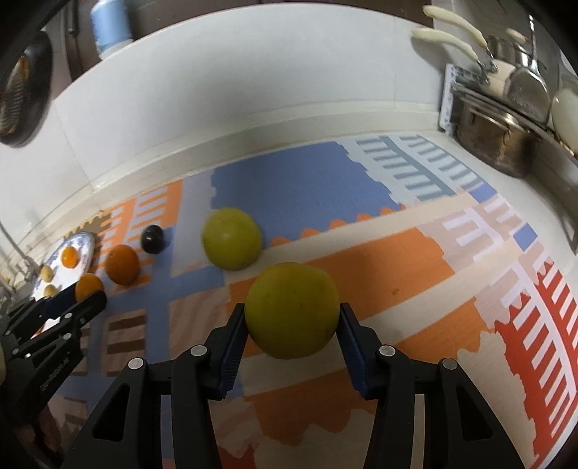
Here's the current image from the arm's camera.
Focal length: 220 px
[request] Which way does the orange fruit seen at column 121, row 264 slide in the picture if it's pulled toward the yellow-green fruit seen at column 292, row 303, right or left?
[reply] right
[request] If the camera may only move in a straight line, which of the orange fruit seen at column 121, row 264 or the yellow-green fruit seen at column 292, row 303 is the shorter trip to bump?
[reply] the yellow-green fruit
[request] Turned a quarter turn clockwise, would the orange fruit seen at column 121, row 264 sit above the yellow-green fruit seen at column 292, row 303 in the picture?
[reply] yes
